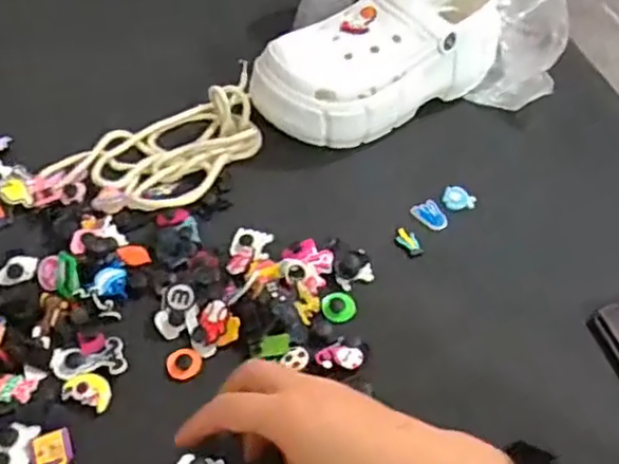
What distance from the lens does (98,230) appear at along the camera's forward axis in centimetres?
50.3

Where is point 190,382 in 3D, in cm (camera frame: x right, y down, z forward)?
(-7.9, 9.9, 44.2)

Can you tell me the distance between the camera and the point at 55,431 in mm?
407

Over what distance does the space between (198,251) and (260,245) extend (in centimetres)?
4.7

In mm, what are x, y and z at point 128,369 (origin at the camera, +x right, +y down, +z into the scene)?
(-119, 90, 441)

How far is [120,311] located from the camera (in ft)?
1.546

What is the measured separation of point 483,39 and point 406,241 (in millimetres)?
227

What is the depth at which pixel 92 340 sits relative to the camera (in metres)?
0.455

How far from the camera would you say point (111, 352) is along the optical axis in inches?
17.69

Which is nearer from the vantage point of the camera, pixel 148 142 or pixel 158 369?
pixel 158 369

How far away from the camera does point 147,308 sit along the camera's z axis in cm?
47.5

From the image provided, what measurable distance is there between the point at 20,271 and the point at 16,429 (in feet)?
0.416

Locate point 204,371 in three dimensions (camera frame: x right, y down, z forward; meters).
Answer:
(-0.070, 0.093, 0.447)

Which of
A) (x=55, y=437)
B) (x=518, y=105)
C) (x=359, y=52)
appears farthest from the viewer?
(x=518, y=105)

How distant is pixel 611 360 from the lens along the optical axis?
0.462m

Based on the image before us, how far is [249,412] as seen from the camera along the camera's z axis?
355mm

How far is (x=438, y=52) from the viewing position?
1.908ft

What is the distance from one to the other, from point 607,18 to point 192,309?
211.2cm

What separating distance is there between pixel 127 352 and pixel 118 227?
0.368 feet

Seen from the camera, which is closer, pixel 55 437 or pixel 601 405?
pixel 55 437

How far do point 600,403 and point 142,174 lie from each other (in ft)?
1.292

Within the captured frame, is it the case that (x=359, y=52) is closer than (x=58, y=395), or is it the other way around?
(x=58, y=395)

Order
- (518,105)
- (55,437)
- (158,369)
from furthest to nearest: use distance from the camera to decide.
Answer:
(518,105)
(158,369)
(55,437)
